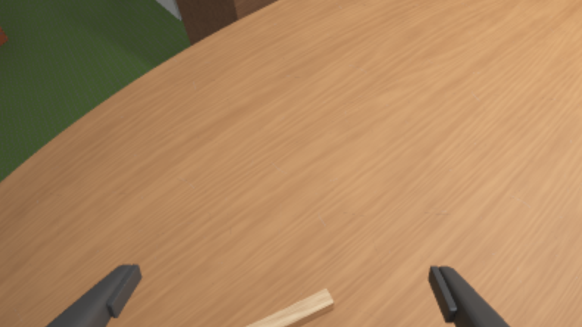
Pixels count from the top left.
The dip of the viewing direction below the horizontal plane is 56°.
